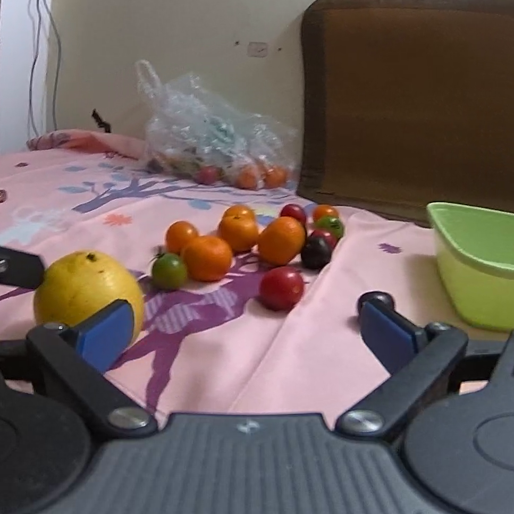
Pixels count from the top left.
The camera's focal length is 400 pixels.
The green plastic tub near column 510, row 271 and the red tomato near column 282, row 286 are 6 inches apart.
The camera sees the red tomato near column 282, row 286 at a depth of 10 inches.
